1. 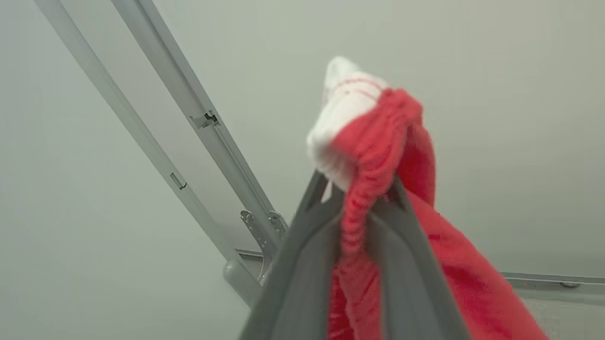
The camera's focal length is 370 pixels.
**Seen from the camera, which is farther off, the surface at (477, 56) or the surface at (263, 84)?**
the surface at (263, 84)

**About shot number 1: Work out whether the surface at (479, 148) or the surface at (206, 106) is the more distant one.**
the surface at (206, 106)

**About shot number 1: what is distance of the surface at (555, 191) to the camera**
roughly 51.4 centimeters

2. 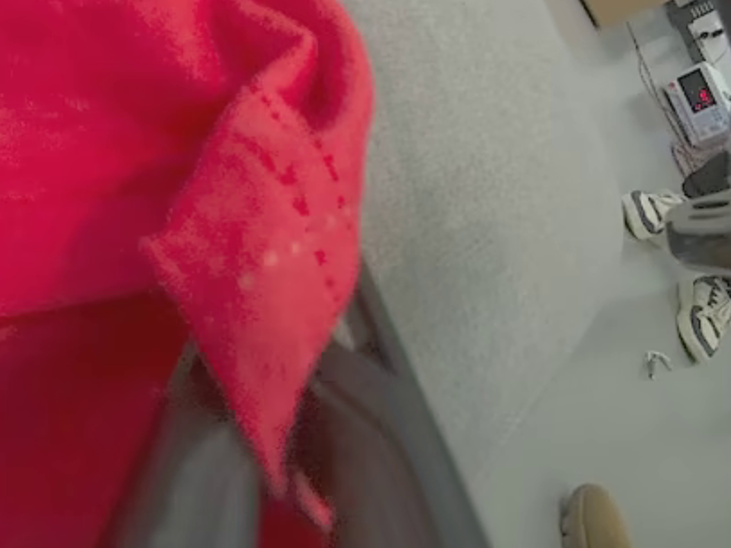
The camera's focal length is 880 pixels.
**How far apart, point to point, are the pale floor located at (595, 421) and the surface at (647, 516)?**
roughly 17.9 centimeters

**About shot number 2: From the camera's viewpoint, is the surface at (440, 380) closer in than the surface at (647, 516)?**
yes

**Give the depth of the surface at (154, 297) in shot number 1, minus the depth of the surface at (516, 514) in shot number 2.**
-48.5 centimeters

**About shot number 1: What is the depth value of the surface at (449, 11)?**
roughly 41.0 centimeters

